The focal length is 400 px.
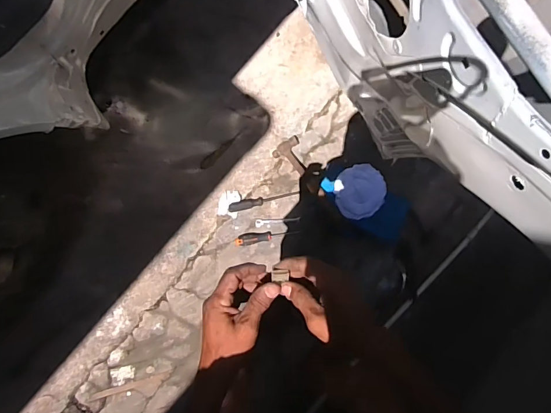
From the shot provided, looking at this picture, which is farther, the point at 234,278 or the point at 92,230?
the point at 92,230

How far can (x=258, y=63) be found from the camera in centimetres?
129.1

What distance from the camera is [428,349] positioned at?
1277mm

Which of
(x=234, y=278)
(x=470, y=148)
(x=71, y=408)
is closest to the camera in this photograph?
(x=470, y=148)

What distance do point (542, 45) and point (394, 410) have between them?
4.084 feet

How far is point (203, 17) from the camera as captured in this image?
1219 millimetres

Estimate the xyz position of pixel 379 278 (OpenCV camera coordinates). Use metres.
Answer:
(0.340, 0.239, 1.295)

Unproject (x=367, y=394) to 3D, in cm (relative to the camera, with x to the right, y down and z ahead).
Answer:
(29.6, 60.5, 125.7)

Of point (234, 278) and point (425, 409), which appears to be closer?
point (234, 278)

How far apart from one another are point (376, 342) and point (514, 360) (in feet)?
1.298

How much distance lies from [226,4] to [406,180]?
2.585ft

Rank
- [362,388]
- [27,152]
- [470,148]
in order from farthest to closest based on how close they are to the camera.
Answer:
[362,388] → [27,152] → [470,148]

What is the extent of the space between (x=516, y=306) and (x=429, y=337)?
0.275 m

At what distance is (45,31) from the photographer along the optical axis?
52.3cm

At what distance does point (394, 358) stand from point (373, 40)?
1.109 meters

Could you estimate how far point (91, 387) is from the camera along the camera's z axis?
113.8 centimetres

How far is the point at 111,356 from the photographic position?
1.160 metres

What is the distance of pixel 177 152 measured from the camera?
124.6 centimetres

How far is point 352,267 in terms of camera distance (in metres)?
1.289

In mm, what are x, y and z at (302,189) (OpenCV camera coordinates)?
(85, -52, 1268)

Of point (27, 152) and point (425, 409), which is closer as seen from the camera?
point (27, 152)

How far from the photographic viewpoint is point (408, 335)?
4.255ft

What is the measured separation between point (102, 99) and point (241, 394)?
3.234 feet
